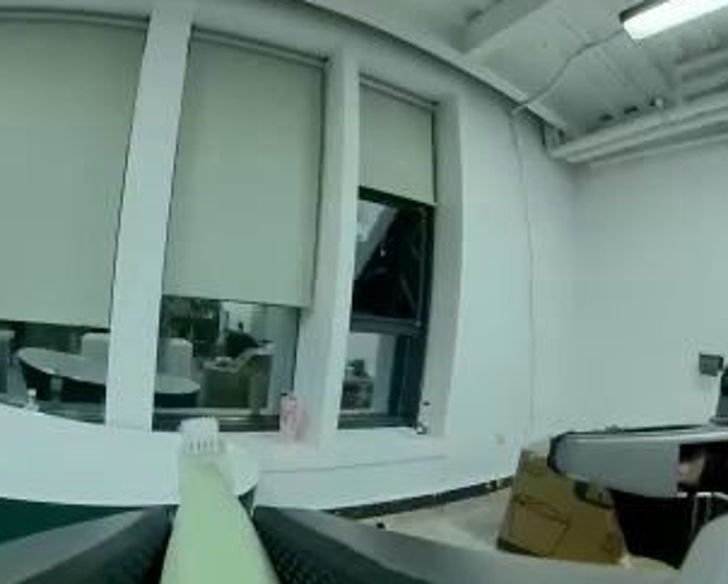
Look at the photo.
Comparing how far the point at 533,406 and the point at 312,20 are from the camera, the farther is the point at 533,406.
Comparing how far the point at 370,396 and the point at 15,131 are from the camera, the farther is the point at 370,396.
Comparing how far the point at 6,430 and the point at 490,457 are from the camera, the farther is the point at 490,457.
Looking through the camera, the point at 384,259 is about 7.9 feet away.
Between the point at 533,406 and the point at 6,430, the distance is 10.6 feet.
